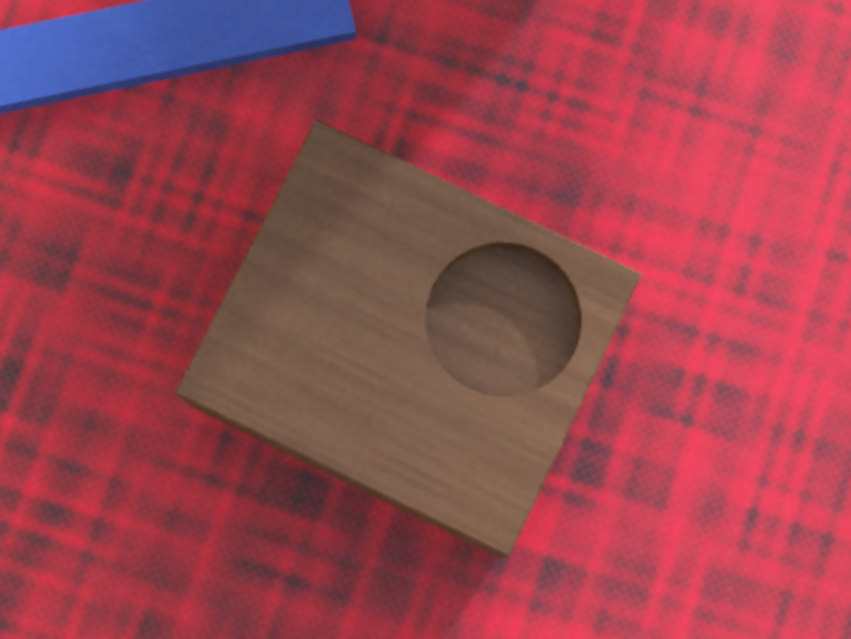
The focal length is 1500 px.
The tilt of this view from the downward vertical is 9 deg.
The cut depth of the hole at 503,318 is 0.3 in.
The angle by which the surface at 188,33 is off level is 0 deg.
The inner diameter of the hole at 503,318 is 1.4 in.
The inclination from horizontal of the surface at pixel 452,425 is 0 deg.
